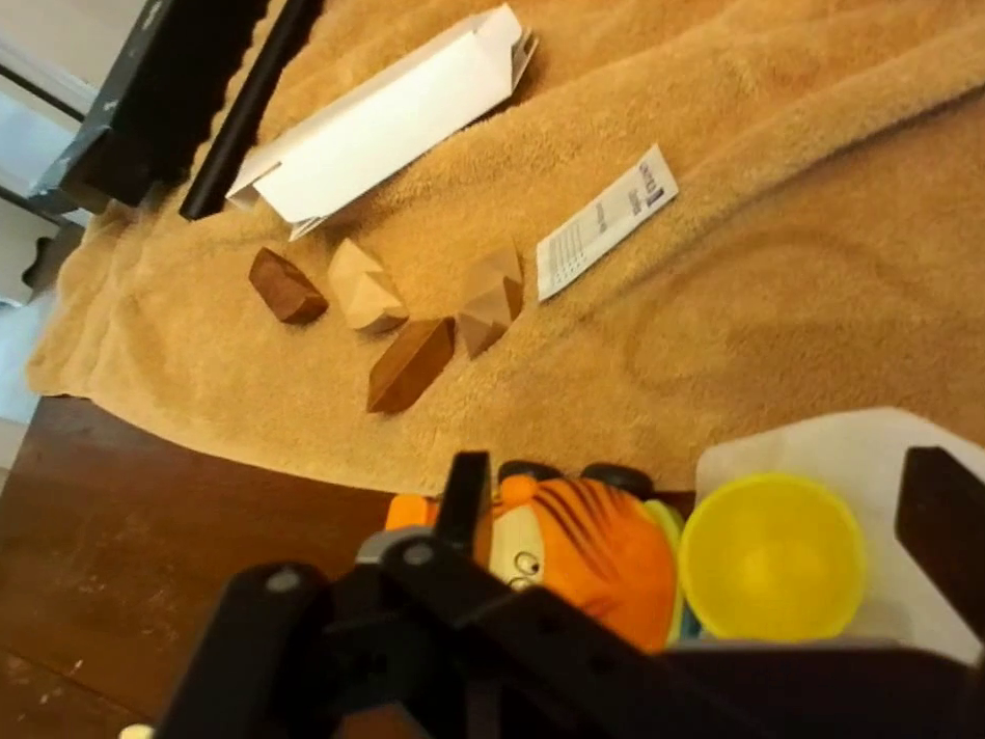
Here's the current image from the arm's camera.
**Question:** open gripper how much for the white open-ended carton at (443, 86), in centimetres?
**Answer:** Something like 4.9 centimetres.

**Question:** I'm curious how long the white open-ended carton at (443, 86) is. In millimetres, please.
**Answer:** About 174 millimetres, I think.

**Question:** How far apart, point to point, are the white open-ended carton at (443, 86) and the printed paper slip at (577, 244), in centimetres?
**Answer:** About 13.9 centimetres apart.

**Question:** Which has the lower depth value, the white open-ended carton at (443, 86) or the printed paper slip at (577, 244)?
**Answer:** The printed paper slip.

